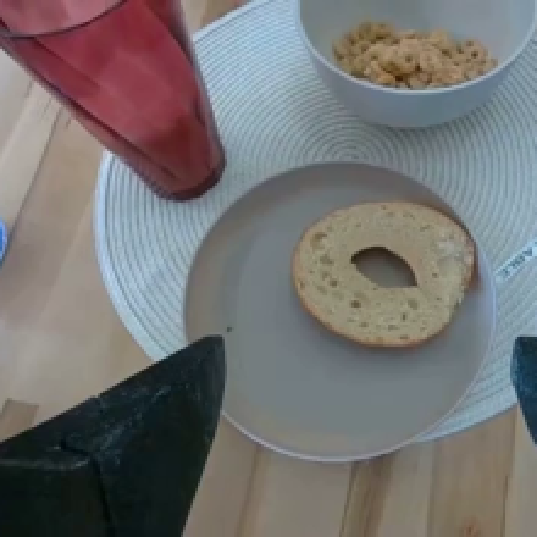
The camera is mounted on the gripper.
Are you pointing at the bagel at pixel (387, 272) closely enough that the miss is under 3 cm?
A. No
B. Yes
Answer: A
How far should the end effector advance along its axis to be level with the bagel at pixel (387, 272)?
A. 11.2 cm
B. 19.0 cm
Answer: B
